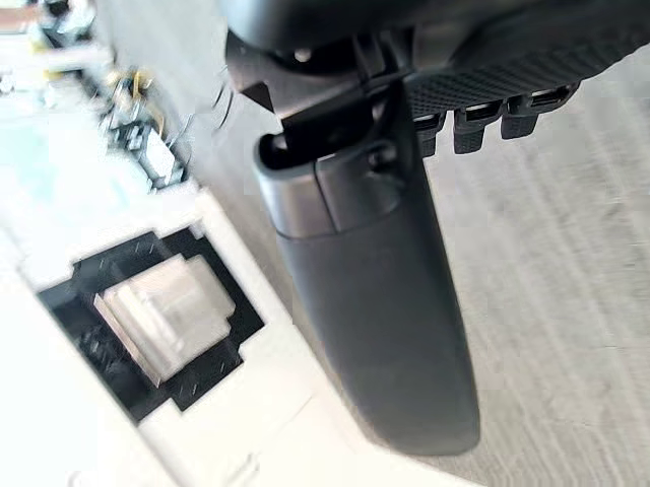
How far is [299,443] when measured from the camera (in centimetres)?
126.2

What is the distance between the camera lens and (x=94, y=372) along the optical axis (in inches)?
43.59

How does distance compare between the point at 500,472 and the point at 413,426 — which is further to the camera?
the point at 500,472

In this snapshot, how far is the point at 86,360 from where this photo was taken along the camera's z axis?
1.102m

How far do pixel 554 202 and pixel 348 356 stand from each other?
0.703m

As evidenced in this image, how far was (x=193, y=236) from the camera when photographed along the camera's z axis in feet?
4.134

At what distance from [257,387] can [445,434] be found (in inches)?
53.72

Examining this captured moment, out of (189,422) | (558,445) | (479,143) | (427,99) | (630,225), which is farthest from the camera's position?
(189,422)

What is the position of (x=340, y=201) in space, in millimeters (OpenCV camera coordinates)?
(2, -8, 53)

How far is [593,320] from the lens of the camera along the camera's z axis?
0.649m

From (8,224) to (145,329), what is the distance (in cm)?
73.4

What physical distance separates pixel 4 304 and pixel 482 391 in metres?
1.526

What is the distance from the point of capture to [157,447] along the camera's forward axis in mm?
1149

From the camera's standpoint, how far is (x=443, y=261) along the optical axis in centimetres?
6.1

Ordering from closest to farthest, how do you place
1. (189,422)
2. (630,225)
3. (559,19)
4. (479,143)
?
1. (559,19)
2. (479,143)
3. (630,225)
4. (189,422)

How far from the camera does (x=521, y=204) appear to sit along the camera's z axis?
2.084ft

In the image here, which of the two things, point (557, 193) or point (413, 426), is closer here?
point (413, 426)

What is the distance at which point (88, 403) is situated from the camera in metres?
1.064

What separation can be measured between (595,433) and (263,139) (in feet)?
3.489

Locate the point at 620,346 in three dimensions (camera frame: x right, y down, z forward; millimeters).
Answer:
(614, 210, 641)

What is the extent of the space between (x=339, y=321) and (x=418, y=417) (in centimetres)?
3.4

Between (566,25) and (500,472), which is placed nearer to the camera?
(566,25)

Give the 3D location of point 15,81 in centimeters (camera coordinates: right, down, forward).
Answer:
(-155.6, -82.0, 146.2)
